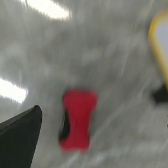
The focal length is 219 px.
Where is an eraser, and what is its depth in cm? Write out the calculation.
Position in the image: (77, 120)
Opposite edges: (75, 150), (80, 89)
Apparent span = sqrt((80 - 75)**2 + (150 - 89)**2) = 61 px
Physical span ~ 7.3 cm
Depth = focal length * physical span / apparent span = 219 * 7.3 / 61 = 26.2 cm
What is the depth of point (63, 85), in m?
0.259
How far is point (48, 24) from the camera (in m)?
0.240
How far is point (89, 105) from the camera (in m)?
0.254
